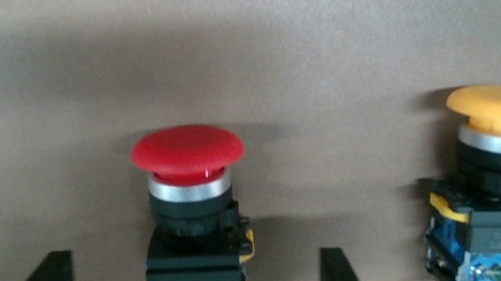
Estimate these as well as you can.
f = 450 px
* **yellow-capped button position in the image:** (500, 201)
